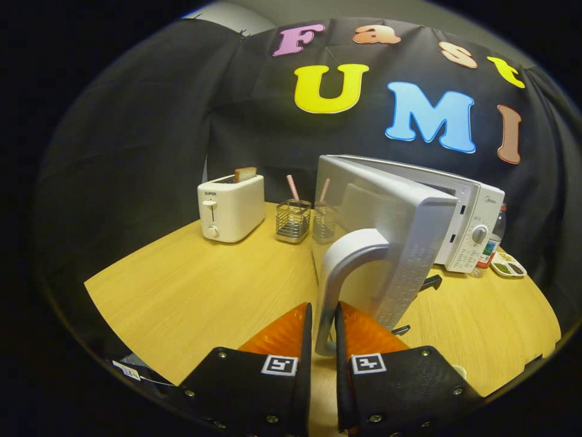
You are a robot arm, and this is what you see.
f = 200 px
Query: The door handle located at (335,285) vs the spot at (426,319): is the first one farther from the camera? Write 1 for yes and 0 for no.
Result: 0
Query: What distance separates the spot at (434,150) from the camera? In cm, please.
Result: about 53.0cm
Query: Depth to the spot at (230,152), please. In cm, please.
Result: about 88.0cm
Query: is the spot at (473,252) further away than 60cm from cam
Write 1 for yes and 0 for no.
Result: 0
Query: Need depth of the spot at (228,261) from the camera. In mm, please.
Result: about 418mm
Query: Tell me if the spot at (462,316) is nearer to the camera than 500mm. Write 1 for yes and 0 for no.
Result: 1
